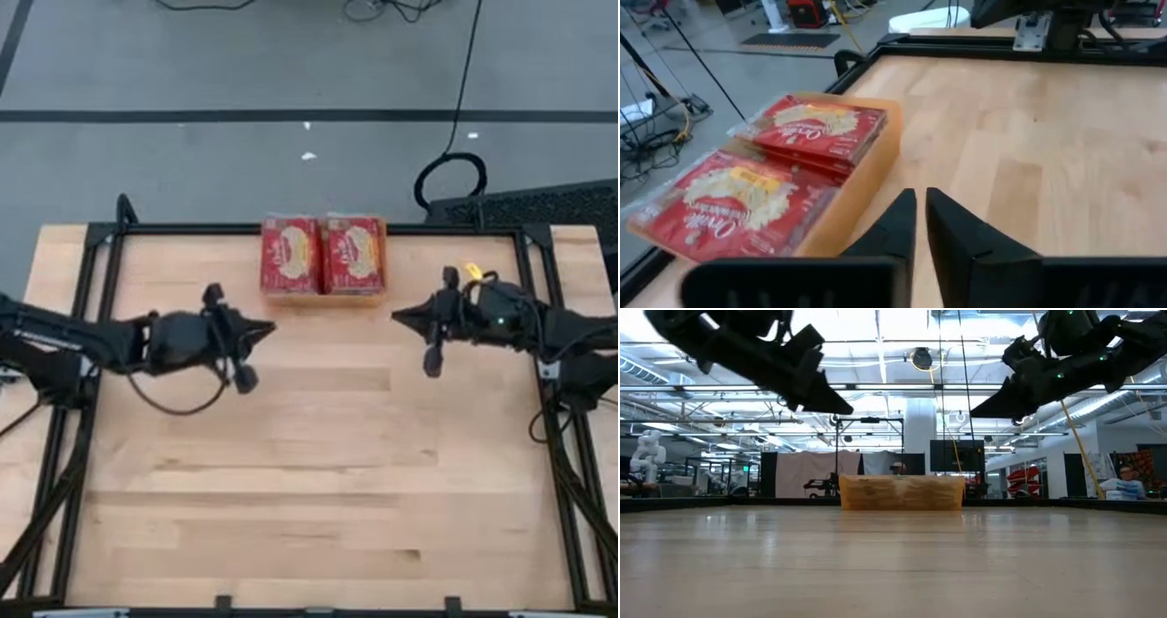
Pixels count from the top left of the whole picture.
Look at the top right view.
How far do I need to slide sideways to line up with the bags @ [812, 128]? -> 11 cm to the left
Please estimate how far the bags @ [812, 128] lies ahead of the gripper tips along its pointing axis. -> 22 cm
